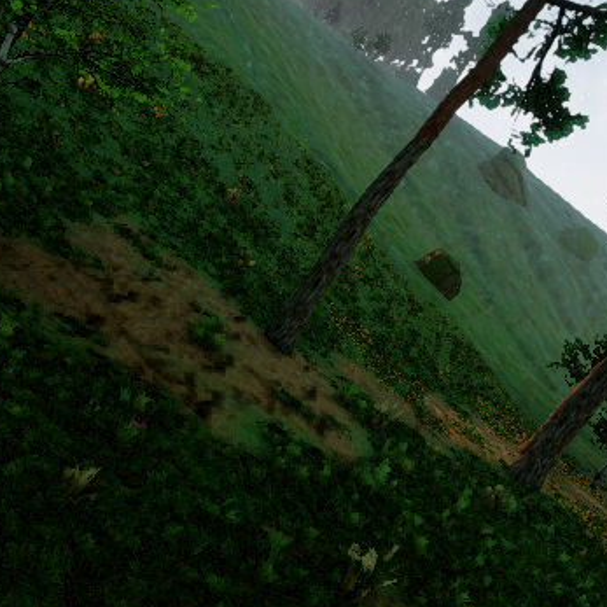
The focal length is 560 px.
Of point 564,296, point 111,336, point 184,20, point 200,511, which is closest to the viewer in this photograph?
point 200,511

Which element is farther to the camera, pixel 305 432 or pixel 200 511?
pixel 305 432

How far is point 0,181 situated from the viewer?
10.3m

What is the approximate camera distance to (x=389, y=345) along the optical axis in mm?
25116

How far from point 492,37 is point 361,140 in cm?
5916

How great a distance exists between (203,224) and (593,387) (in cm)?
1363

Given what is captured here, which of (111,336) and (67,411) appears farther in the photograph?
(111,336)

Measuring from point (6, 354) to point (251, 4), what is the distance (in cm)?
7215

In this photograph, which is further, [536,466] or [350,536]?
[536,466]

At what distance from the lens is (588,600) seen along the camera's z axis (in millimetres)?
10151

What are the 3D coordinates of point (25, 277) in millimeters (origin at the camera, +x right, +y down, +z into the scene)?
(-4032, -361, 7850)

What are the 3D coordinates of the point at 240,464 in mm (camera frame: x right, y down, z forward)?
(-808, 2043, 6813)

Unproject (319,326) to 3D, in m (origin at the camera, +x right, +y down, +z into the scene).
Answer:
(0.48, 0.90, 20.02)

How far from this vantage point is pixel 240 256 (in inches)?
767

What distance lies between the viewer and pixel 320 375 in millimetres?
15214

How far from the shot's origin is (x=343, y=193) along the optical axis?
1623 inches

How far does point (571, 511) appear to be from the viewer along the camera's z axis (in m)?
18.7

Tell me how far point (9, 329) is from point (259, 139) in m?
28.0

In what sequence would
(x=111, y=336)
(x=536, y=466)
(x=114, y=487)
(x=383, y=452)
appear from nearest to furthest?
(x=114, y=487) → (x=111, y=336) → (x=383, y=452) → (x=536, y=466)

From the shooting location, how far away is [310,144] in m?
42.8

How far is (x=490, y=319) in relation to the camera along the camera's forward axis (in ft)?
199

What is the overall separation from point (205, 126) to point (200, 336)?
64.7 ft

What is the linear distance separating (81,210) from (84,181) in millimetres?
3130
